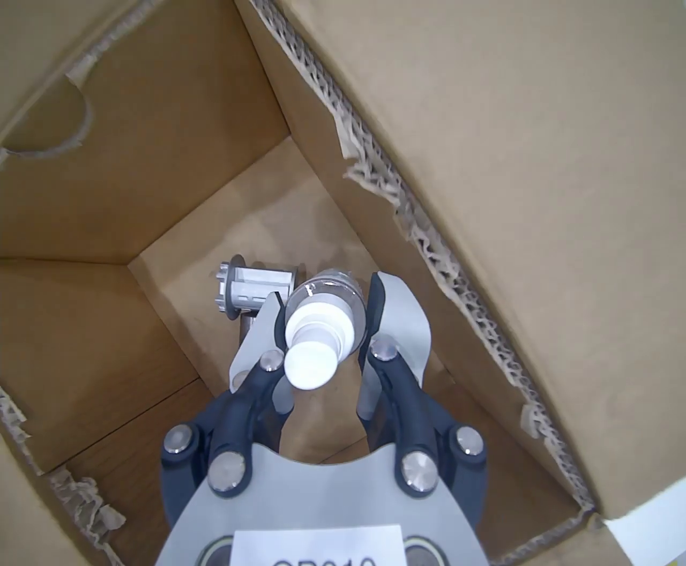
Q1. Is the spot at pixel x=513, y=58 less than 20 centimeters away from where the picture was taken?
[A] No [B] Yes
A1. B

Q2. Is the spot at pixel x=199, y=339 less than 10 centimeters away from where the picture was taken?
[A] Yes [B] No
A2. B

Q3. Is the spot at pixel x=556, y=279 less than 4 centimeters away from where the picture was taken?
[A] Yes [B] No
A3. B

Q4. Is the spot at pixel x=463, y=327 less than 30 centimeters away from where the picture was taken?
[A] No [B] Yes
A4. B

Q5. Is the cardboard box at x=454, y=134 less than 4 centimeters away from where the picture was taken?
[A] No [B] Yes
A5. A

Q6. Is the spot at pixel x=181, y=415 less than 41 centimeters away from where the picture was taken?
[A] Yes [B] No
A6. A

